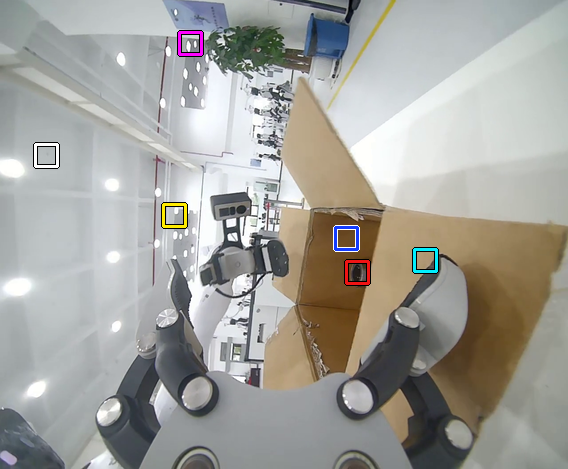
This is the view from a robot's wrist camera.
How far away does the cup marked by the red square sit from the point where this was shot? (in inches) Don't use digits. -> Sixteen inches.
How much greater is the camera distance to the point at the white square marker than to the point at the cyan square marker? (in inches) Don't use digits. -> One hundred eight inches.
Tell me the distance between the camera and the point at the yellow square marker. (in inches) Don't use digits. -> Two hundred twenty-six inches.
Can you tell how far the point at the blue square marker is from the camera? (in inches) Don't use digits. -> Nineteen inches.
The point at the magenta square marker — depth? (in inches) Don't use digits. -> One hundred eighty-nine inches.
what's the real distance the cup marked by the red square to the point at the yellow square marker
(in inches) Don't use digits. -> Two hundred forty-one inches.
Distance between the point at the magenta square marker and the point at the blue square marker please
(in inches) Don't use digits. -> Two hundred sixty-two inches.
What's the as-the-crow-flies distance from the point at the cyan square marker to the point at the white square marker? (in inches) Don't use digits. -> One hundred eighty-two inches.
